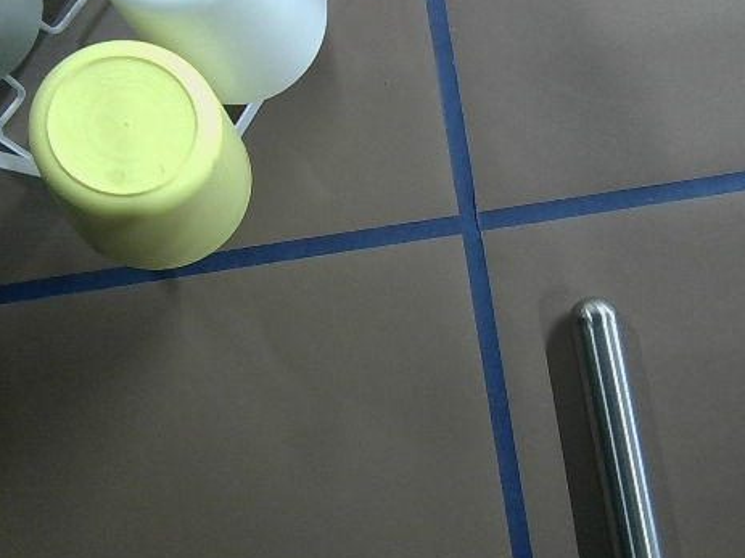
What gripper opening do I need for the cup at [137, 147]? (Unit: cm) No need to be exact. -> About 6 centimeters across.
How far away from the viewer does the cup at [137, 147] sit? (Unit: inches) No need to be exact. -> Depth: 9 inches.
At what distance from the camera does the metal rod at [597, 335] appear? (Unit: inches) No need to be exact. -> The camera is 14 inches from the metal rod at [597, 335].
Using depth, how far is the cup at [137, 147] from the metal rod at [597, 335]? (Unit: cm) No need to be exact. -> Roughly 23 centimeters in a straight line.
